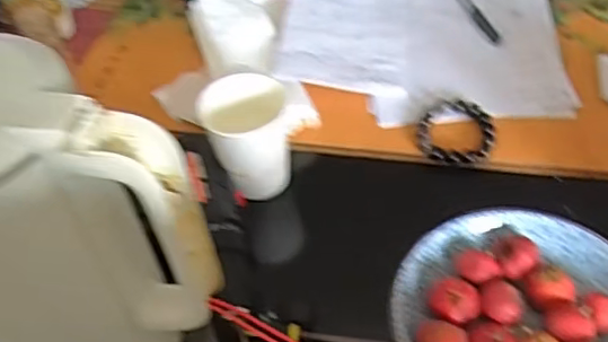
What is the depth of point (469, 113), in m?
0.612
